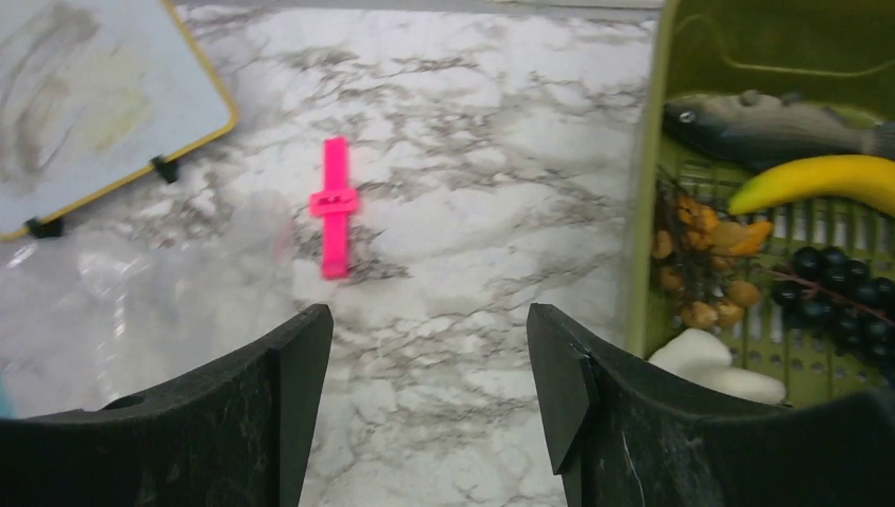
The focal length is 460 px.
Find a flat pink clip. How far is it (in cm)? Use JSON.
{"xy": [335, 206], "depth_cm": 47.0}
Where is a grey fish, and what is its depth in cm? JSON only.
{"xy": [765, 127], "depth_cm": 39.2}
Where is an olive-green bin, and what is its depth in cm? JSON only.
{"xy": [644, 211], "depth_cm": 27.4}
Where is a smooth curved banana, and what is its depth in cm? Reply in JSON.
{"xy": [818, 180], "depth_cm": 37.2}
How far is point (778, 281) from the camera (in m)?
0.366
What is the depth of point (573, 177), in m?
0.463
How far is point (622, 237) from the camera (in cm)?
43.9
